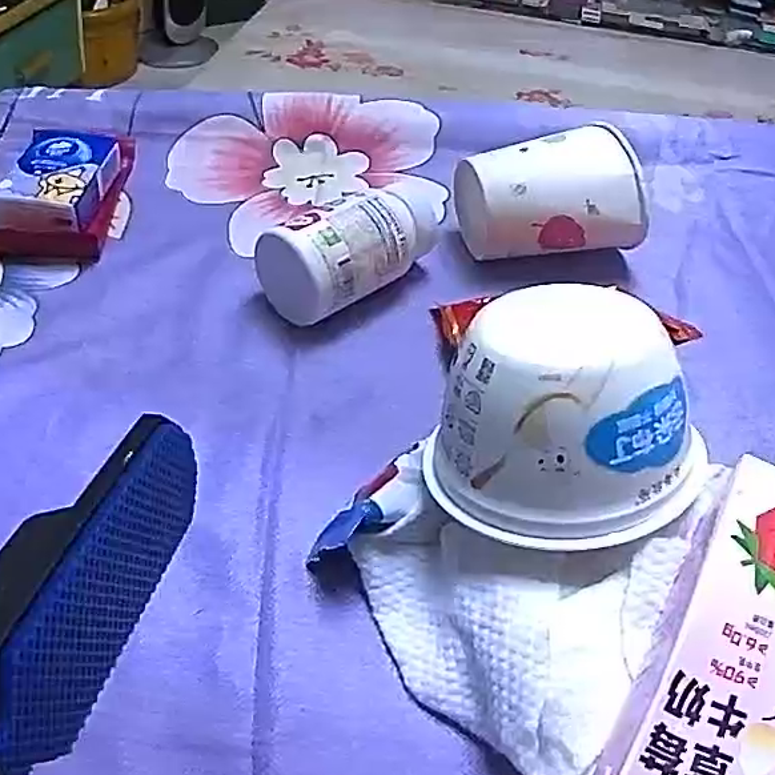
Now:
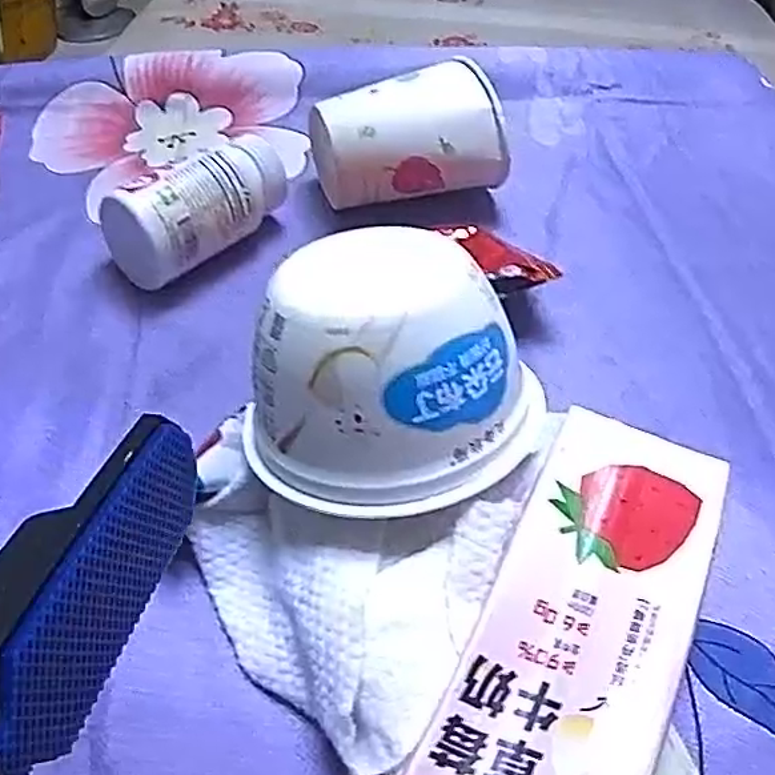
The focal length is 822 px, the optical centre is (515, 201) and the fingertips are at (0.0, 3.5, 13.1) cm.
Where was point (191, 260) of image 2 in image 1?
[345, 299]
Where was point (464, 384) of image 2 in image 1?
[654, 431]
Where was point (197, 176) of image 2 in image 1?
[357, 218]
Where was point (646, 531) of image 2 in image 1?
out of view
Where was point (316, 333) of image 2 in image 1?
[527, 379]
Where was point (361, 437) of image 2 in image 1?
[560, 476]
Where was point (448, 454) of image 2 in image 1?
[633, 494]
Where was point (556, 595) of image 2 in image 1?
[740, 620]
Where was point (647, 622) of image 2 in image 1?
out of view
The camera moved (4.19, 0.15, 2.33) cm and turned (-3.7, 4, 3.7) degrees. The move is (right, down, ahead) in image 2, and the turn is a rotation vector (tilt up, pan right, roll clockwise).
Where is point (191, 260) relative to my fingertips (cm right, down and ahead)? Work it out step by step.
In image 1: (345, 299)
Lens distortion: too large to triangulate
Estimated depth ≈ 33.7 cm
Right of the camera ≈ -14.1 cm
Down from the camera ≈ 2.5 cm
From the fingertips = (right, down, depth) - fingertips = (-14.1, 2.5, 33.7) - (0.0, 3.5, 13.1) = (-14.1, -1.0, 20.6) cm
Would closing now pinch that exact spot? no
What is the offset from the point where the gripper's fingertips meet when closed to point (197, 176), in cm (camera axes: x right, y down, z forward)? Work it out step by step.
In image 1: (357, 218)
Lens distortion: too large to triangulate
Estimated depth ≈ 34.1 cm
Right of the camera ≈ -13.9 cm
Down from the camera ≈ -1.1 cm
From the fingertips = (right, down, depth) - fingertips = (-13.9, -1.1, 34.1) - (0.0, 3.5, 13.1) = (-13.9, -4.6, 21.0) cm
Would closing now pinch that exact spot? no
